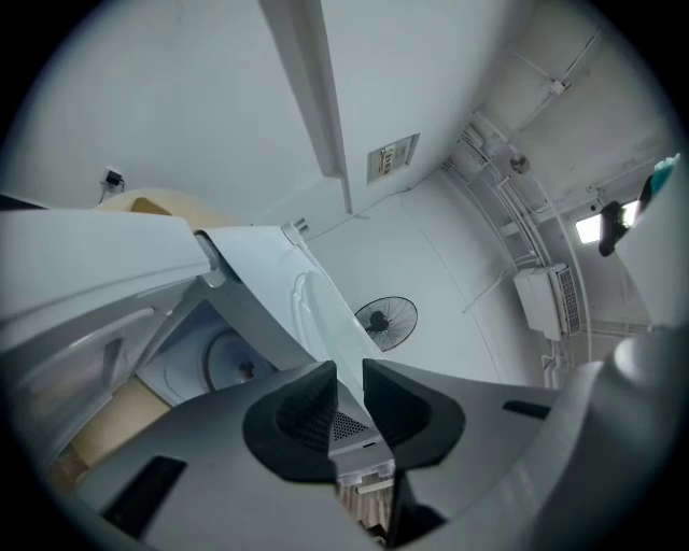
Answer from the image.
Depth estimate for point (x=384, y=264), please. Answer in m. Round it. Around 1.87 metres.
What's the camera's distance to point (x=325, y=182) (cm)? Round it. Around 126 centimetres.
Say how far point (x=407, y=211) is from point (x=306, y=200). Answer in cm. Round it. Around 125 centimetres.
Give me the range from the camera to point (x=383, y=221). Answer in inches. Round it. Around 75 inches.
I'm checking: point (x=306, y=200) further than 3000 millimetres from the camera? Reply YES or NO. NO.
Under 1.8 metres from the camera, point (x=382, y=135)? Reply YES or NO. YES.
